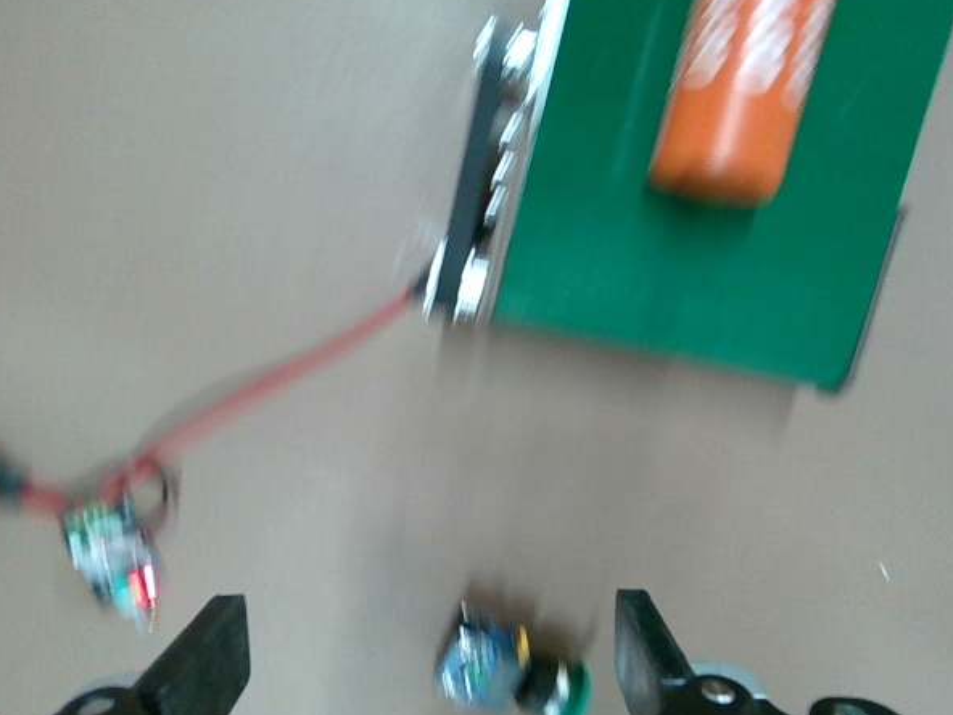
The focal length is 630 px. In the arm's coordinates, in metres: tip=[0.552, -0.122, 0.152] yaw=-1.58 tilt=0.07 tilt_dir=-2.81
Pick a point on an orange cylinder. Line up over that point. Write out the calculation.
Orange cylinder: at (754, 37)
Where the gripper would land: (447, 442)
Gap right in the image ~ 0.109 m
Gap up in the image ~ 0.161 m
Image right, in the arm's axes = (cos(yaw), sin(yaw)) = (cos(-1.58), sin(-1.58)) = (-0.009, -1.000)
Image up, in the arm's axes = (-sin(yaw), cos(yaw)) = (1.000, -0.009)
Move = gap right * image right + gap up * image up = 0.109 * (-0.009, -1.000) + 0.161 * (1.000, -0.009) = (0.160, -0.110) m
New position = tip + move = (0.552, -0.122) + (0.160, -0.110) = (0.712, -0.232) m
Length of the move = sqrt(0.160**2 + (-0.110)**2) = 0.194 m
Lined up to begin with (within 0.02 m)? 0.194 >= 0.02, so no
